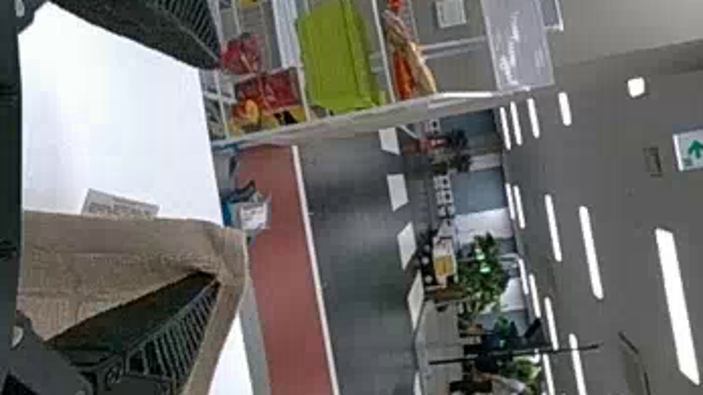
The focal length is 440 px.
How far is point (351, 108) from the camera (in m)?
1.37
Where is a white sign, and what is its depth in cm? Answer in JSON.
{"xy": [697, 144], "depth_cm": 265.7}
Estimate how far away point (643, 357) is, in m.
4.66
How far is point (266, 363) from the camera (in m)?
2.15
